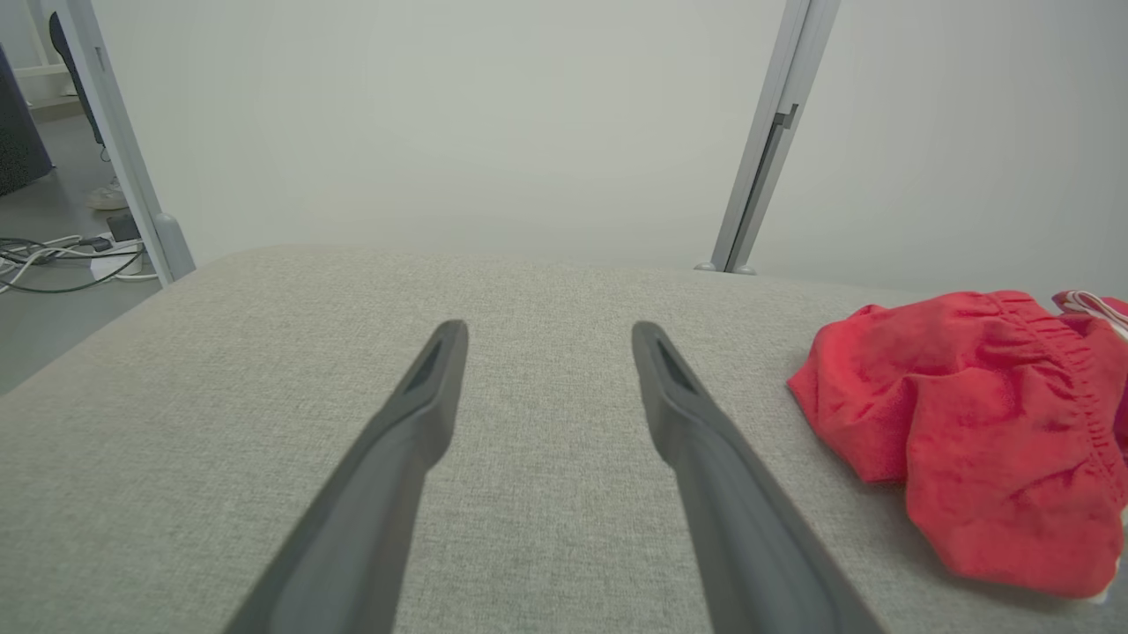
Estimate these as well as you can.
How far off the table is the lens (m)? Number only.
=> 0.190
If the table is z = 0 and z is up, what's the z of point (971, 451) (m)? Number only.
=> 0.053
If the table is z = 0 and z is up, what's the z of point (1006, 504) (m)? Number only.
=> 0.040
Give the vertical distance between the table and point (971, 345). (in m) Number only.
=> 0.078
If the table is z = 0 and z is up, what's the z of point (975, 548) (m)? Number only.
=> 0.022
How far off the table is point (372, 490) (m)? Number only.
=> 0.130
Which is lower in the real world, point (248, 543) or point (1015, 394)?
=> point (248, 543)
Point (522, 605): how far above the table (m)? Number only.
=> 0.000
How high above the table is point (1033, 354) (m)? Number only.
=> 0.085
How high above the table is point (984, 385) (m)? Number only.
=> 0.071
